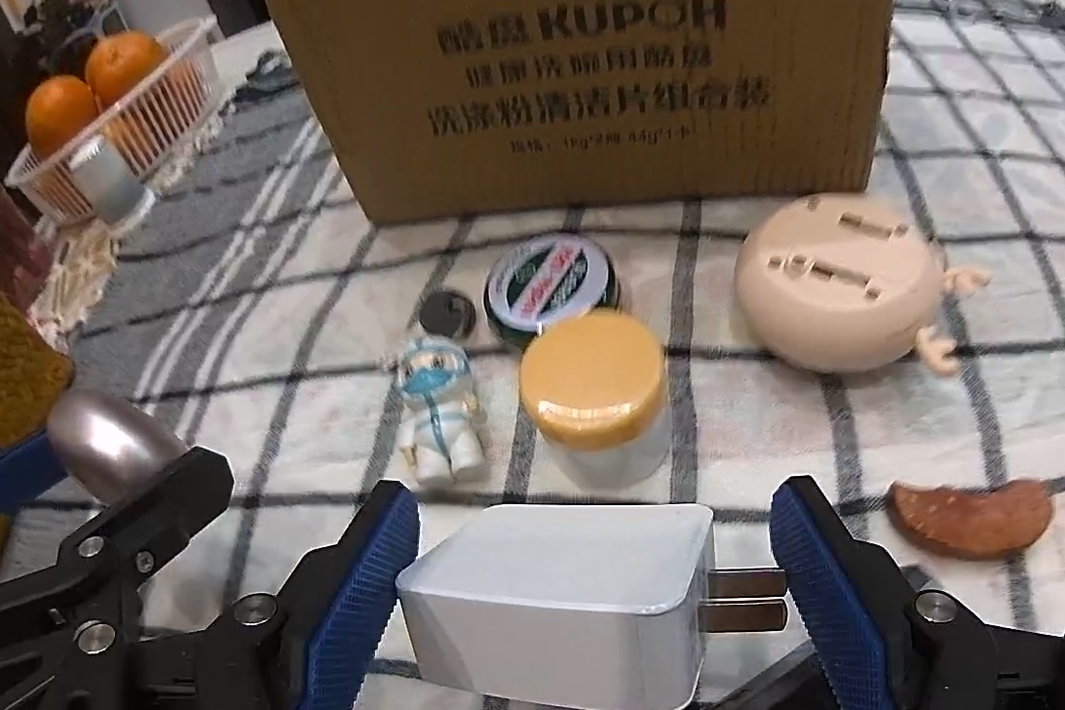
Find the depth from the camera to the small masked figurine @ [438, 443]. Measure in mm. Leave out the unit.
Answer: 182
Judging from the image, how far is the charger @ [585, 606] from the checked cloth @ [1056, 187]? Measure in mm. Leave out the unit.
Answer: 290
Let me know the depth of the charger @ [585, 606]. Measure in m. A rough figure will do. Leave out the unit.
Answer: 0.09
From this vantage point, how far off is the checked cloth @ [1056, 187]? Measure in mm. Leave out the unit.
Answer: 224
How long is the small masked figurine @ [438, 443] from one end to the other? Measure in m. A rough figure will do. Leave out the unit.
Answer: 0.05
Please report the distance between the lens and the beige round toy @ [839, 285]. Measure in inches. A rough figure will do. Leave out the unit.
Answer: 7
